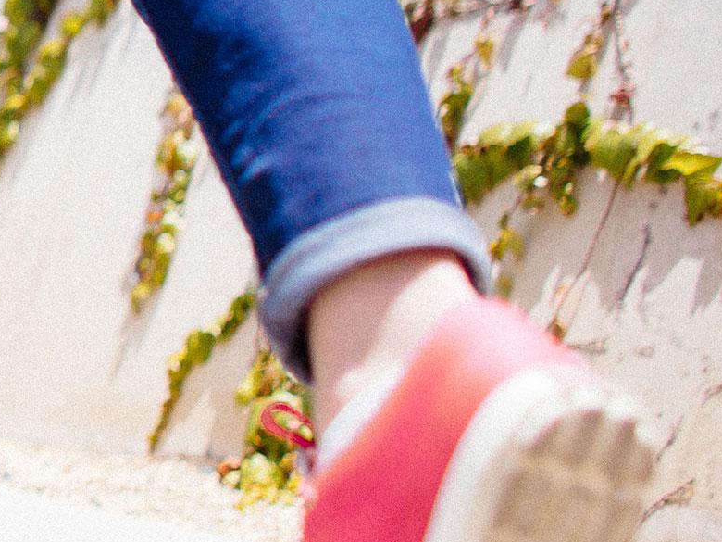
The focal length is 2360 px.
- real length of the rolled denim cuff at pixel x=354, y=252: 4.1in
